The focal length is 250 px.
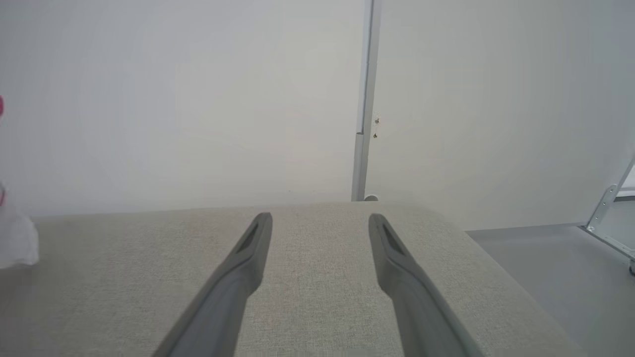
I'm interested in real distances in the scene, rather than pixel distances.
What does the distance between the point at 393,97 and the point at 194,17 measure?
45.4 centimetres

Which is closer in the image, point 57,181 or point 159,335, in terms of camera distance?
point 159,335

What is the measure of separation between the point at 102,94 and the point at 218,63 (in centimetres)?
23.7

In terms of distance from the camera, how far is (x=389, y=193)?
72.6 centimetres

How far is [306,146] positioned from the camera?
1.913 feet

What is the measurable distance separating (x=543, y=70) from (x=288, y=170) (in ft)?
2.413

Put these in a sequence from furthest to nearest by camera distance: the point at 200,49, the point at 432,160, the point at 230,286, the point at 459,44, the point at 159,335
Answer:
the point at 432,160, the point at 459,44, the point at 200,49, the point at 159,335, the point at 230,286

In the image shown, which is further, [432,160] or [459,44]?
[432,160]

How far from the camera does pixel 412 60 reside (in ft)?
1.883

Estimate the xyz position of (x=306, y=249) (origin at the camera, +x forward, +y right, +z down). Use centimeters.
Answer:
(33.4, -1.4, 9.8)

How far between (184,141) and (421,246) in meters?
0.508

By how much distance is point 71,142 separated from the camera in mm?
495

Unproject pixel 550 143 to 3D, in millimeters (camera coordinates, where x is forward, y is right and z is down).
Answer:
(740, 727, -105)

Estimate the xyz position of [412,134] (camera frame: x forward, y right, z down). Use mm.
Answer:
(657, 257, -114)

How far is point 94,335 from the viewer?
217 millimetres

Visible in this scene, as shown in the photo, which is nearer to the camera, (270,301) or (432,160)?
(270,301)

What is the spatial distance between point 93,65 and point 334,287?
584 mm

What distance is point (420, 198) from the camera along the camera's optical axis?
0.749 meters

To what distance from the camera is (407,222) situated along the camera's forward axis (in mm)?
420

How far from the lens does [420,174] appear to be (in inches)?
28.12

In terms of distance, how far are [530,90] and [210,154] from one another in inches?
33.67

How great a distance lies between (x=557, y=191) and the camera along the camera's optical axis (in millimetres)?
827

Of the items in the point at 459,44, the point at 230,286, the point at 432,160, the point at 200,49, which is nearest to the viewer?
the point at 230,286
